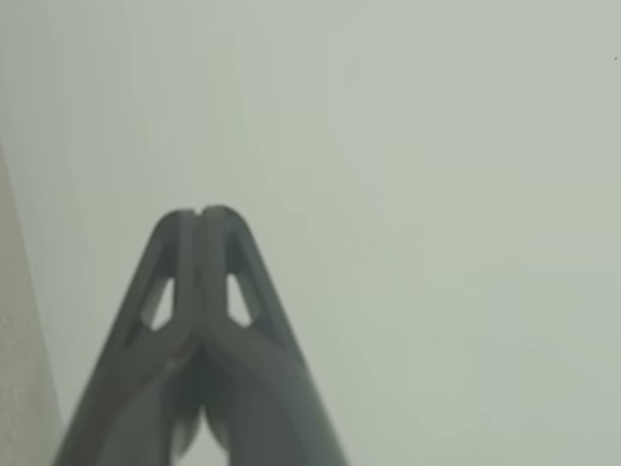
Q: What's nearer the camera in this picture, the surface at (283, 70) or the surface at (507, 265)?
A: the surface at (283, 70)
Q: How far does the surface at (474, 82) lie from the point of view of this shot in centimetres? Roughly is fine. Say it as you would aloud.
A: sixty-three centimetres
Q: Can you tell how far the surface at (286, 48) is from the camera in centimetres? Roughly is fine. Say it as you would aloud.
A: fifty-nine centimetres
